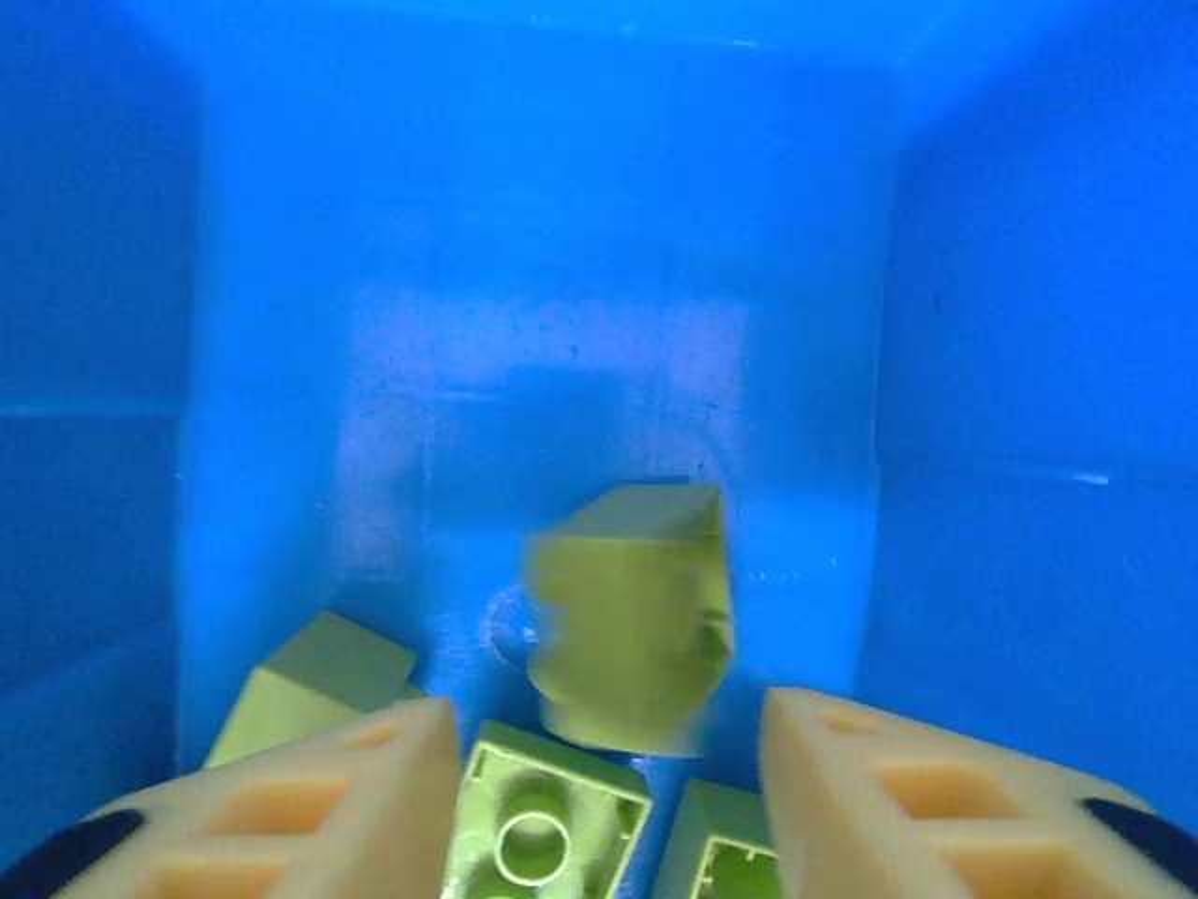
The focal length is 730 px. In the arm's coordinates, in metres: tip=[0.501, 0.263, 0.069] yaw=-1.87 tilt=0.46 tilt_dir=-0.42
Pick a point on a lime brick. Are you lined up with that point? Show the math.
Lime brick: at (628, 618)
Going straight down, the gripper lands at: (609, 727)
Offset right in the picture ≈ 0.003 m
Offset up in the picture ≈ 0.015 m
Picture right, in the arm's axes = (cos(yaw), sin(yaw)) = (cos(-1.87), sin(-1.87)) = (-0.295, -0.956)
Picture up, in the arm's axes = (-sin(yaw), cos(yaw)) = (0.956, -0.295)
Move = offset right × picture right + offset up × picture up = 0.003 × (-0.295, -0.956) + 0.015 × (0.956, -0.295) = (0.013, -0.007) m
Target = tip + move = (0.501, 0.263) + (0.013, -0.007) = (0.514, 0.256) m
Distance to move = √(0.013² + (-0.007)²) = 0.015 m
Lined up (within 0.02 m)? 0.015 < 0.02, so yes
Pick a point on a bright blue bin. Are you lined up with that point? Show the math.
Bright blue bin: at (525, 225)
Going straight down, the gripper lands at: (609, 727)
Offset right in the picture ≈ -0.011 m
Offset up in the picture ≈ 0.077 m
Picture right, in the arm's axes = (cos(yaw), sin(yaw)) = (cos(-1.87), sin(-1.87)) = (-0.295, -0.956)
Picture up, in the arm's axes = (-sin(yaw), cos(yaw)) = (0.956, -0.295)
Move = offset right × picture right + offset up × picture up = -0.011 × (-0.295, -0.956) + 0.077 × (0.956, -0.295) = (0.077, -0.012) m
Target = tip + move = (0.501, 0.263) + (0.077, -0.012) = (0.578, 0.251) m
Distance to move = √(0.077² + (-0.012)²) = 0.078 m
Lined up (within 0.02 m)? 0.078 ≥ 0.02, so no
